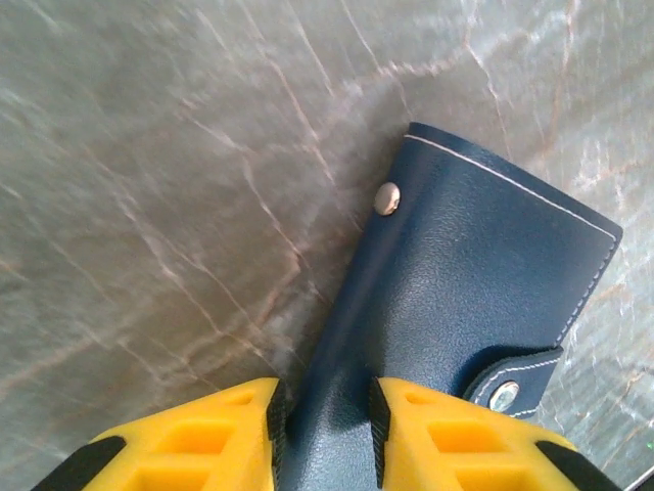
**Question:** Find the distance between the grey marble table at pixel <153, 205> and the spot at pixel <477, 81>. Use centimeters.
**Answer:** 7.4

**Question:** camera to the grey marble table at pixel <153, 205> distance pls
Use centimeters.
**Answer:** 6.9

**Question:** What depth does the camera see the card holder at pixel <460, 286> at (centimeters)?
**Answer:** 8.5

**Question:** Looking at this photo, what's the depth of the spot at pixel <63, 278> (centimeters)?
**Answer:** 6.7

